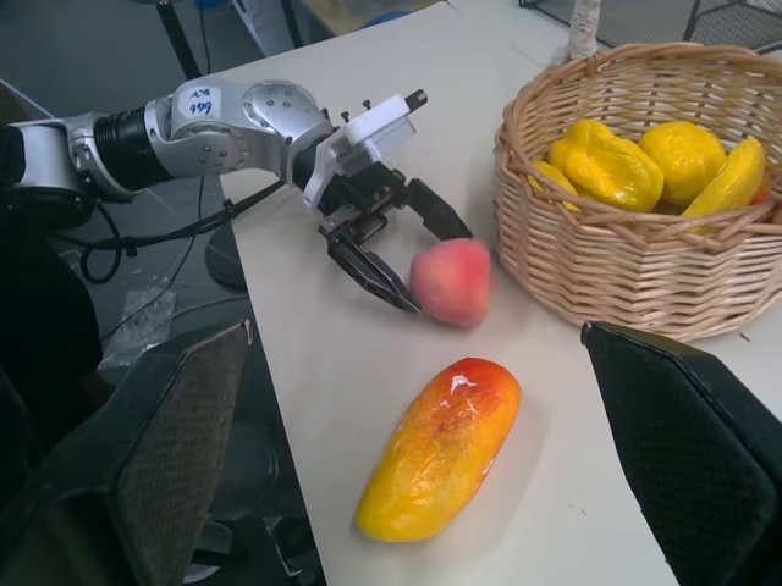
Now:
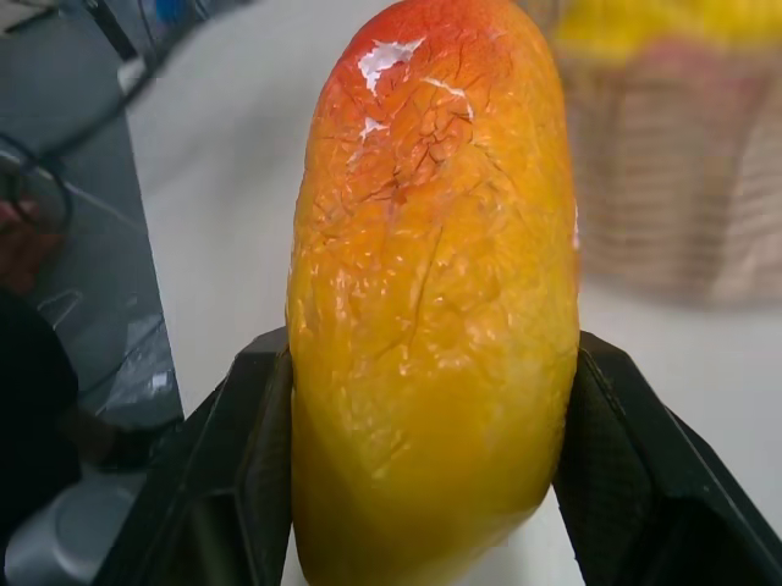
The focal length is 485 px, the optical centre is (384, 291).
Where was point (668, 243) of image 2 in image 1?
[608, 292]
